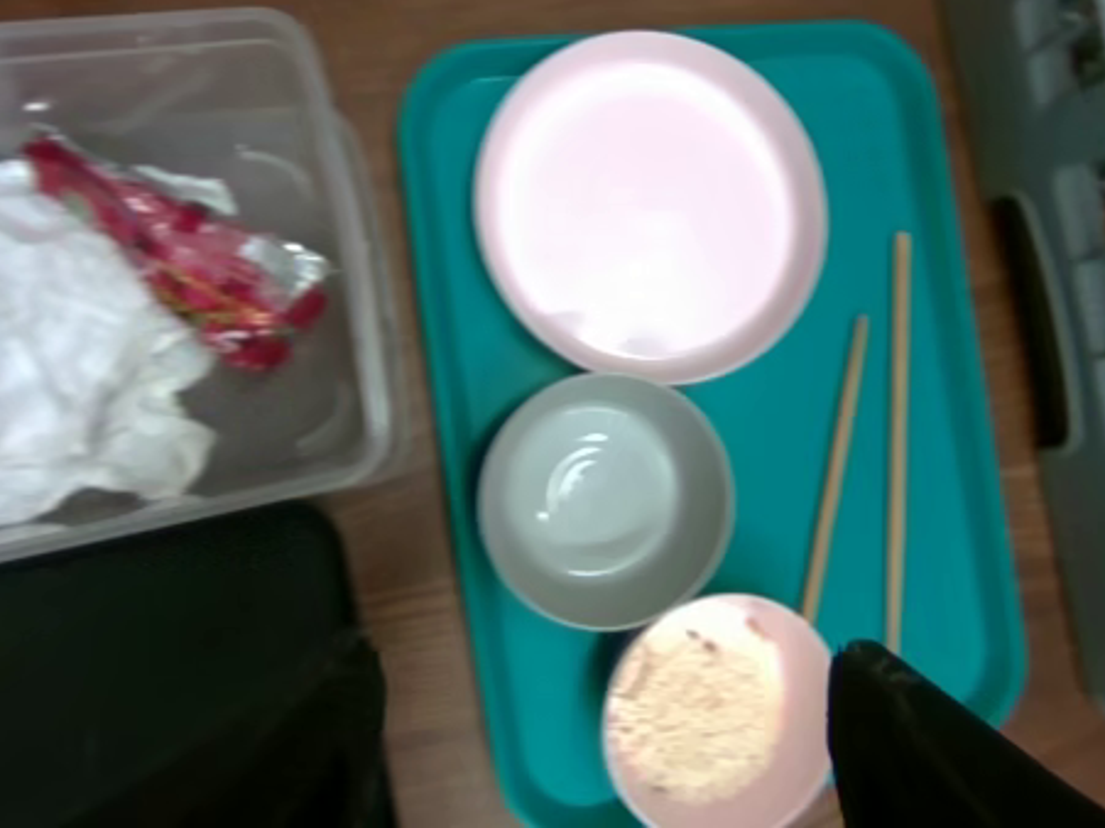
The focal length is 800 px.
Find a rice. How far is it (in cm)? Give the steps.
Pixel: (697, 682)
Endpoints: (641, 640), (762, 772)
Size in the image = sqrt((762 - 641)^2 + (772 - 640)^2) = 179 px
True size: about 9.2 cm
Depth = focal length * true size / size in the image = 800 * 9.2 / 179 = 41.1 cm
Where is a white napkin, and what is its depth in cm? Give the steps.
Pixel: (37, 361)
Endpoints: (18, 162), (18, 520)
Size in the image = 520 - 162 = 358 px
True size: about 15.7 cm
Depth = focal length * true size / size in the image = 800 * 15.7 / 358 = 35.1 cm
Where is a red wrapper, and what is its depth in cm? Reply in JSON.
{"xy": [233, 278], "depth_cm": 36.4}
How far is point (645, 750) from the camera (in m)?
0.398
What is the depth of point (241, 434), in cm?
38.2
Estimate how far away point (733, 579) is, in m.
0.432
